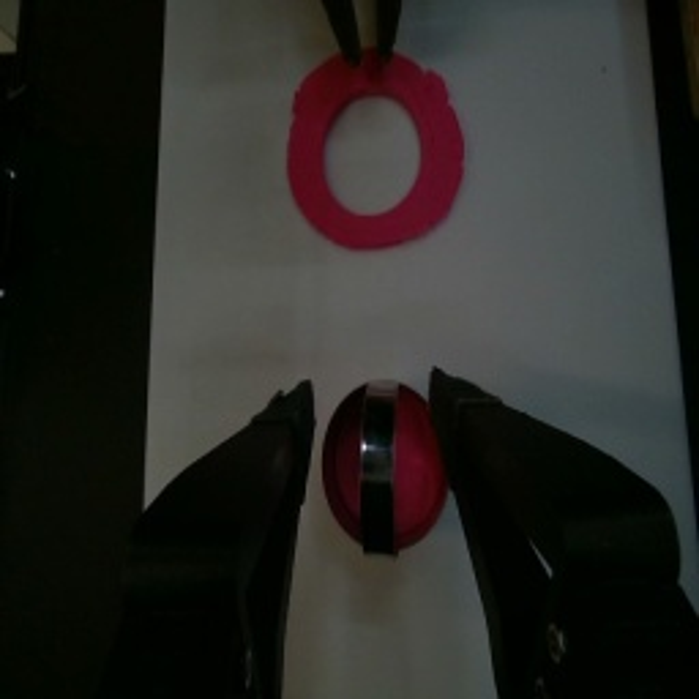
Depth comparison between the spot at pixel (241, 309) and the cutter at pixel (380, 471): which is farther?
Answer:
the spot at pixel (241, 309)
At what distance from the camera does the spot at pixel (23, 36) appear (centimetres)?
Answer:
27.8 centimetres
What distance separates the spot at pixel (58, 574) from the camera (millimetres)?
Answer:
222 millimetres
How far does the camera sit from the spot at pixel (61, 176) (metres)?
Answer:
0.260 metres
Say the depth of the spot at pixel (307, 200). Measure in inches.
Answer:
9.1 inches
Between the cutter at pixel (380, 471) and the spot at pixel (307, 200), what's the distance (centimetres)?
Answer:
14.2 centimetres
